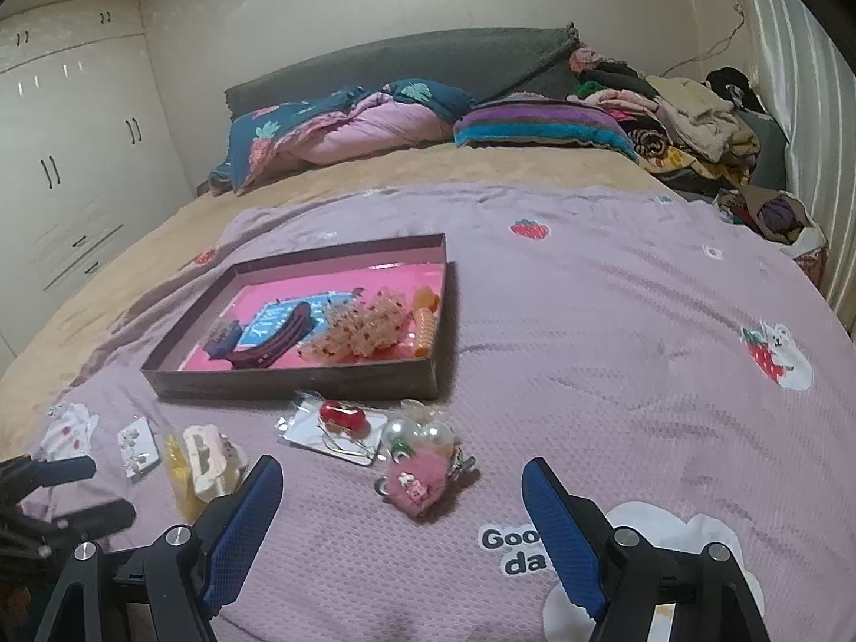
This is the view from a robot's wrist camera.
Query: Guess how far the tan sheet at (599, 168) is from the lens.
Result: ~71.6 cm.
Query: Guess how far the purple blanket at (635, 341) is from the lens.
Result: ~26.4 cm.
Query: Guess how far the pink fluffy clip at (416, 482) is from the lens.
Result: ~19.3 cm.
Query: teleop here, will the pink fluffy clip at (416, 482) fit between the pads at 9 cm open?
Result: Yes.
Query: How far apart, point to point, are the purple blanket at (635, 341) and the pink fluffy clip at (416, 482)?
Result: ~22.3 cm.
